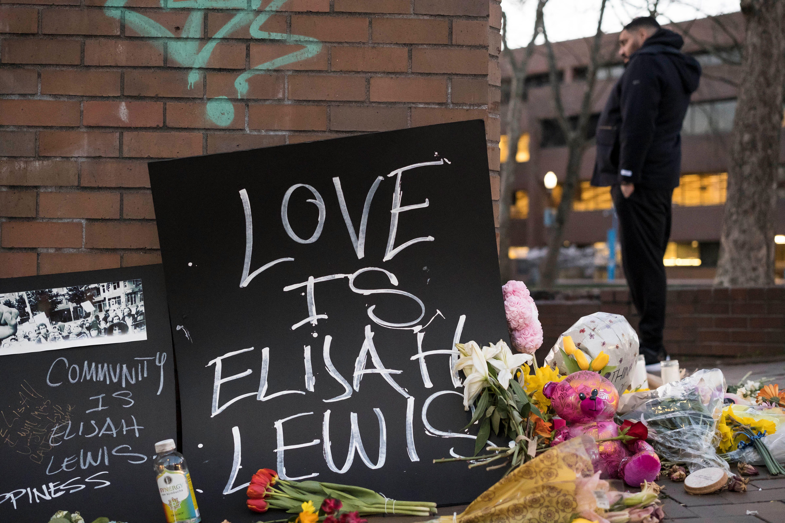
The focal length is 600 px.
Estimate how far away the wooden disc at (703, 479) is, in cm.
189.2
